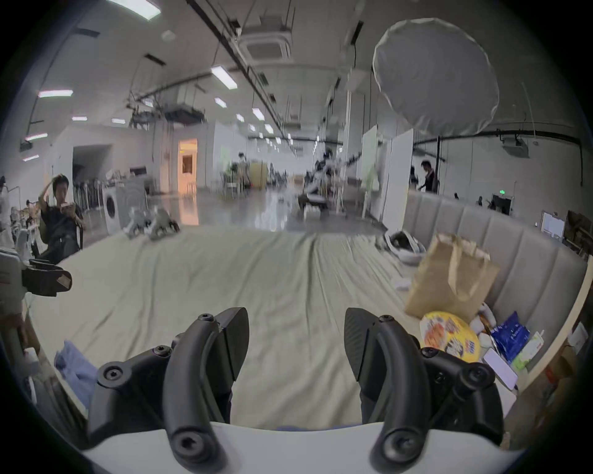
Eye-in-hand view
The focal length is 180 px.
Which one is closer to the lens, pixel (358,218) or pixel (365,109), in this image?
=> pixel (358,218)
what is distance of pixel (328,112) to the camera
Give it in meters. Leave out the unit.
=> 5.91
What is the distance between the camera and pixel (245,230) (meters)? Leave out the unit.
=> 1.03
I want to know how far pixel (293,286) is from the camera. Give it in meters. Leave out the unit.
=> 0.55
